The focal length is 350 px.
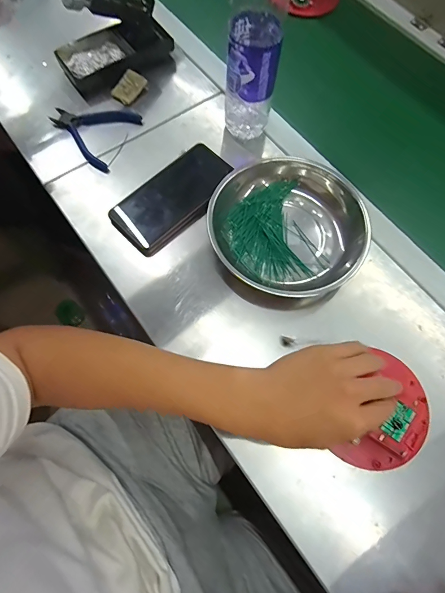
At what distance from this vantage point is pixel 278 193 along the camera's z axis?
46.4 centimetres

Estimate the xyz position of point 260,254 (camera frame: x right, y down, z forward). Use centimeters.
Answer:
(4.6, -5.1, 43.7)

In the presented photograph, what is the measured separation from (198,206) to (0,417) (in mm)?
305

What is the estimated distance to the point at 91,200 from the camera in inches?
18.12

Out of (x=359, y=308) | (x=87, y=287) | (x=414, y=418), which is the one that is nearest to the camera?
(x=414, y=418)

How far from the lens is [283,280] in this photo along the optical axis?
42.6cm

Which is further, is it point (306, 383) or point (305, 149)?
point (305, 149)

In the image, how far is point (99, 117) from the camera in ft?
1.695

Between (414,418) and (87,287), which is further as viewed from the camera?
(87,287)

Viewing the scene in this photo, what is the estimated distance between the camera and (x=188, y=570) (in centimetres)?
40.5

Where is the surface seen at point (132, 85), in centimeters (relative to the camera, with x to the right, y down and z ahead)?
(-13.4, -31.4, 52.7)

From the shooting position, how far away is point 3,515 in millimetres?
261

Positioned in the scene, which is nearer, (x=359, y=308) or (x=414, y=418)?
(x=414, y=418)

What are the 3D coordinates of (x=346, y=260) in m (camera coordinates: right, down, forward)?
(0.144, -0.042, 0.412)

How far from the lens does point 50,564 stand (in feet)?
0.833

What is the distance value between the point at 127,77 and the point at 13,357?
0.438m

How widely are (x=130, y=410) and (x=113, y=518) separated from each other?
0.125m

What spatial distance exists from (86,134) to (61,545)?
487 mm

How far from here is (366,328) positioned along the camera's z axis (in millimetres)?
412

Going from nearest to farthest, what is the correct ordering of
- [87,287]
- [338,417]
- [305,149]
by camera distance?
[338,417] → [305,149] → [87,287]

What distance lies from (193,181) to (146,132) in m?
0.125

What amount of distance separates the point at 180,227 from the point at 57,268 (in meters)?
0.857

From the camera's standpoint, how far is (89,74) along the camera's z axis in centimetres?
51.9
